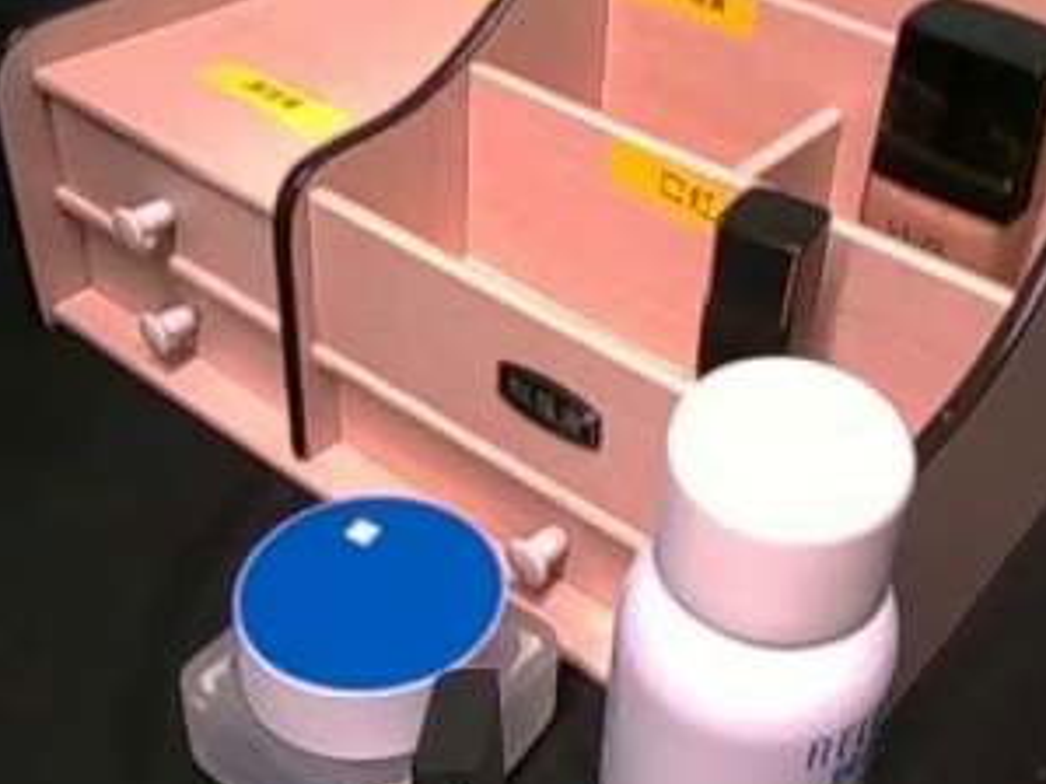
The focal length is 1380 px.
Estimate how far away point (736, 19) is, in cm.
38.1
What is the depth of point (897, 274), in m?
0.310
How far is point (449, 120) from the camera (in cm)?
36.4
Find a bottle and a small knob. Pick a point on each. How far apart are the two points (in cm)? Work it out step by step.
Bottle: at (750, 677), depth: about 19.3 cm
Small knob: at (145, 225), depth: about 36.3 cm
Offset in the image plane: about 17.0 cm
Depth offset = 36.3 - 19.3 = 17.0 cm
Total distance = sqrt(offset in the image plane^2 + depth offset^2) = sqrt(17.0^2 + 17.0^2) = 24.0 cm
